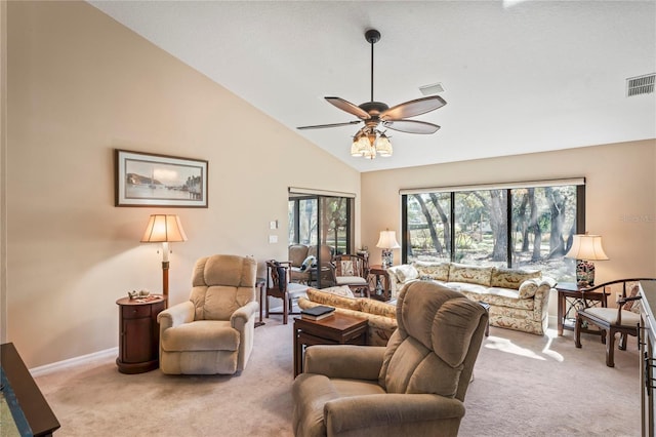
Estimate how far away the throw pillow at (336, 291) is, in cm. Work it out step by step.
Opposite edges: (321, 289), (355, 297)
Actual size ~ 39.9 cm
Apparent size = sqrt((355 - 321)**2 + (297 - 289)**2) = 35 px
Focal length ~ 340 px
Depth = focal length * actual size / apparent size = 340 * 39.9 / 35 = 387.6 cm
